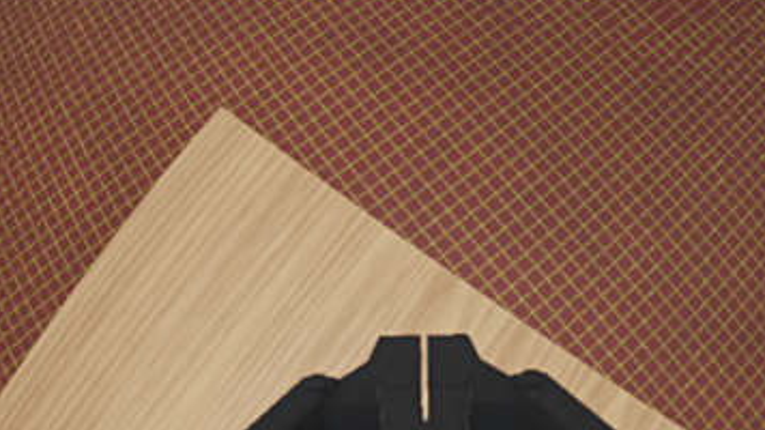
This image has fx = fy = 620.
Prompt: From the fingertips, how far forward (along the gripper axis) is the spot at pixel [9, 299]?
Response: 185mm

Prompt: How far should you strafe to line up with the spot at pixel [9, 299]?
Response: Left by 275mm

